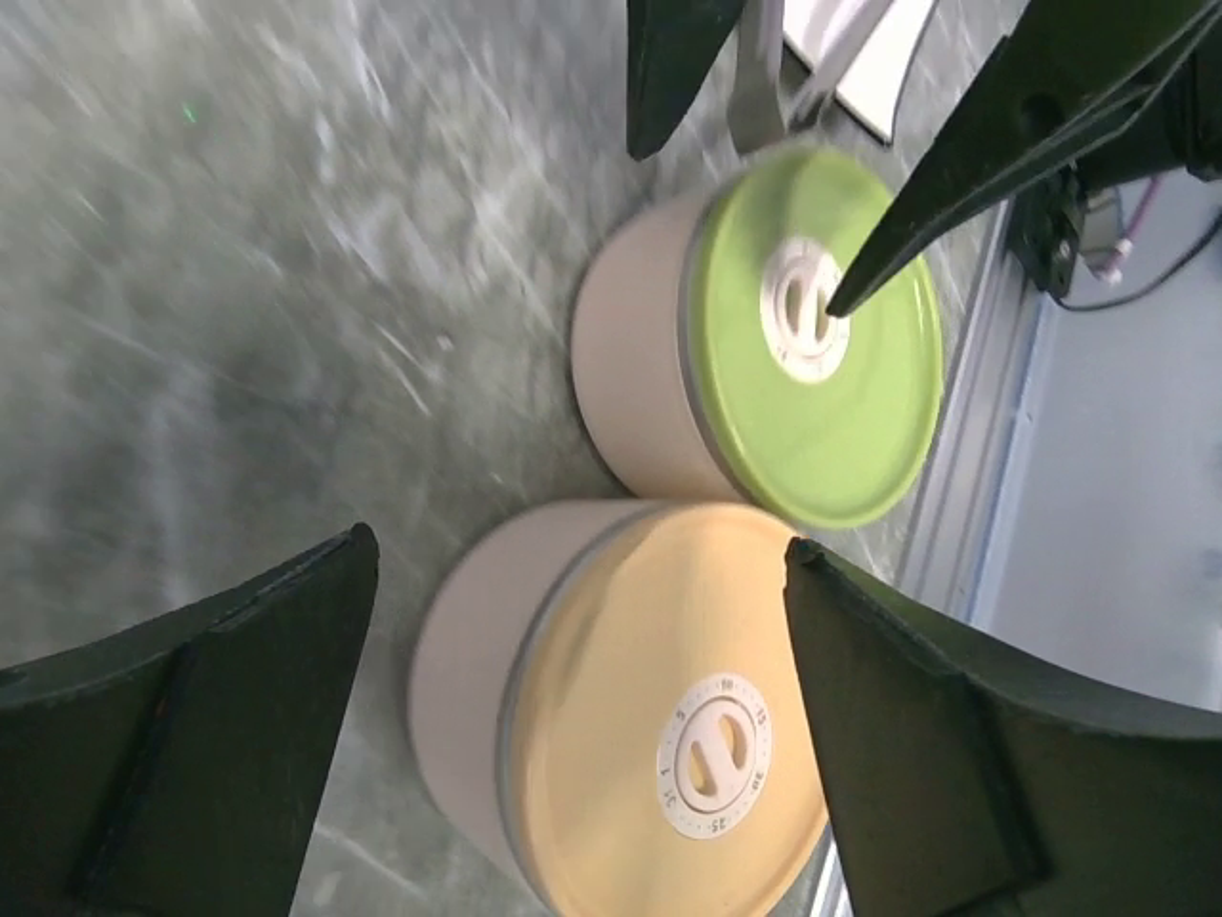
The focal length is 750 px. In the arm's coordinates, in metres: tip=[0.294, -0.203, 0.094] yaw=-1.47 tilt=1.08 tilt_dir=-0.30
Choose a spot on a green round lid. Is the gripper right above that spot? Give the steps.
Green round lid: at (816, 409)
Going straight down, the gripper lands at: (412, 537)
Error right in the picture ≈ 0.097 m
Error up in the picture ≈ 0.038 m
Picture right, in the arm's axes = (cos(yaw), sin(yaw)) = (cos(-1.47), sin(-1.47)) = (0.101, -0.995)
Picture up, in the arm's axes = (-sin(yaw), cos(yaw)) = (0.995, 0.101)
Move = error right · picture right + error up · picture up = 0.097 · (0.101, -0.995) + 0.038 · (0.995, 0.101) = (0.048, -0.093) m
New position = tip + move = (0.294, -0.203) + (0.048, -0.093) = (0.342, -0.296) m
Length of the move = √(0.048² + (-0.093)²) = 0.105 m
Lined up (within 0.02 m)? 0.105 ≥ 0.02, so no
